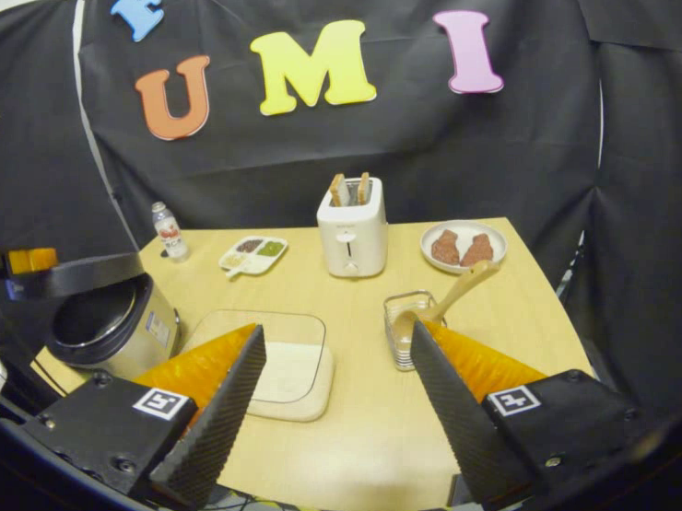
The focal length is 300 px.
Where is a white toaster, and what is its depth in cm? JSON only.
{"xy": [351, 225], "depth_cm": 55.2}
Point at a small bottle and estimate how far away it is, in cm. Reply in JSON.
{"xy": [163, 218], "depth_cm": 71.7}
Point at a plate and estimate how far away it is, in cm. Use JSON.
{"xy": [465, 227], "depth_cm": 68.9}
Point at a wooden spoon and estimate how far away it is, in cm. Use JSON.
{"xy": [478, 273], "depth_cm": 31.6}
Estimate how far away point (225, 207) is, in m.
0.983
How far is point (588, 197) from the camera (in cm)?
74.2
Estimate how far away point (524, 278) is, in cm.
49.6
